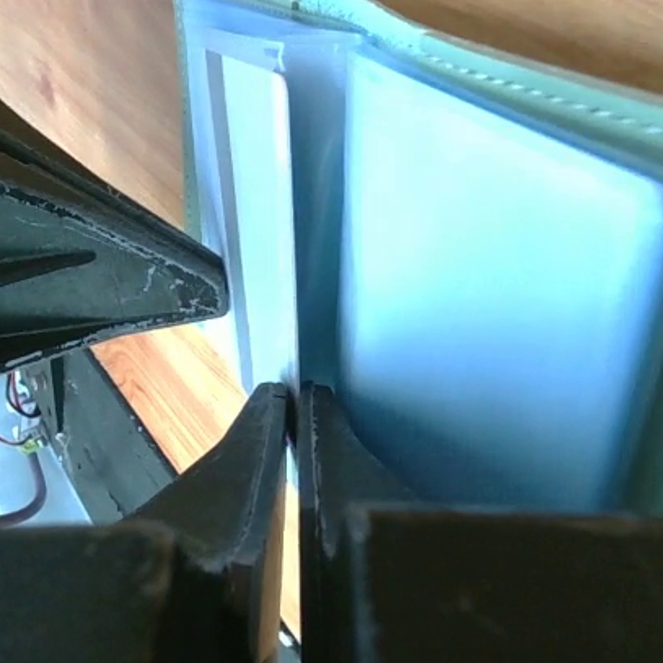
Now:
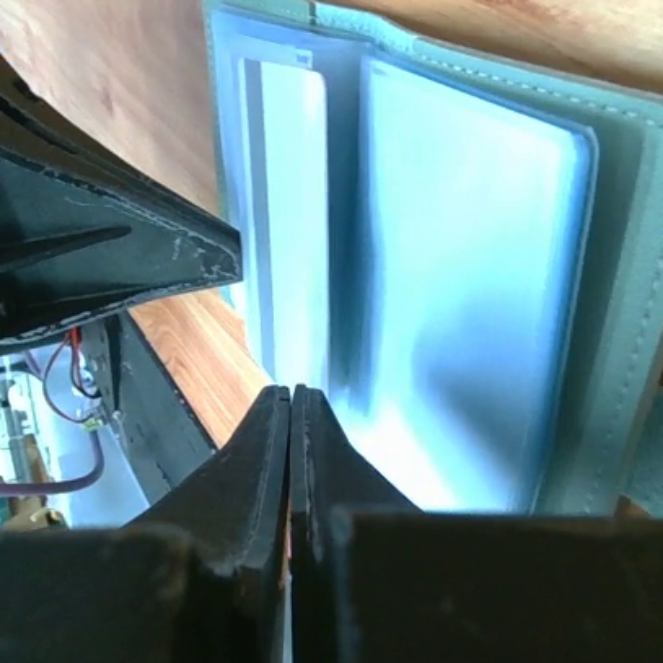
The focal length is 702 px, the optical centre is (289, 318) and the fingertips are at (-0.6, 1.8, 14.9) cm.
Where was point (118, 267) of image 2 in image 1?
[76, 299]
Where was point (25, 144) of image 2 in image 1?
out of view
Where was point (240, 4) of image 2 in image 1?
out of view
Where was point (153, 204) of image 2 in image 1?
[124, 226]
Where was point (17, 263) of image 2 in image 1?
out of view
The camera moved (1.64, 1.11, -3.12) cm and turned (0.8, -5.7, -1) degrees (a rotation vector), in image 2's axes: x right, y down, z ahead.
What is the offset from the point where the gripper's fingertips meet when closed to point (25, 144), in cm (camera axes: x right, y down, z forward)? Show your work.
In image 1: out of view, so can't triangulate
Depth: about 18.6 cm
Right of the camera = (x - centre x) * depth / focal length = (25 - 289) * 18.6 / 702 = -7.0 cm
Down from the camera = (y - centre y) * depth / focal length = (144 - 318) * 18.6 / 702 = -4.6 cm
Offset = (right, down, depth) - fingertips = (-7.0, -4.6, 18.6) - (-0.6, 1.8, 14.9) = (-6.4, -6.4, 3.7) cm
Between the fingers? no
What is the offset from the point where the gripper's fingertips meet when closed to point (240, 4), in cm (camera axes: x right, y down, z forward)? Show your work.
In image 1: out of view, so can't triangulate
Depth: about 18.1 cm
Right of the camera = (x - centre x) * depth / focal length = (240 - 289) * 18.1 / 702 = -1.3 cm
Down from the camera = (y - centre y) * depth / focal length = (4 - 318) * 18.1 / 702 = -8.1 cm
Offset = (right, down, depth) - fingertips = (-1.3, -8.1, 18.1) - (-0.6, 1.8, 14.9) = (-0.7, -9.9, 3.2) cm
Between the fingers? no
